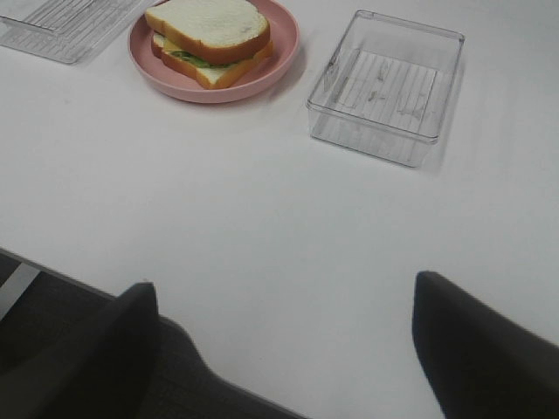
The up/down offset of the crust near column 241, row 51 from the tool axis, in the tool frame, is 5 cm up.
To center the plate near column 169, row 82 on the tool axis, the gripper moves 12 cm to the left and 1 cm up.
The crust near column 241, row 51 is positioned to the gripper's left.
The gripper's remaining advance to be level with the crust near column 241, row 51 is 41 cm.
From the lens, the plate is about 50 cm away.
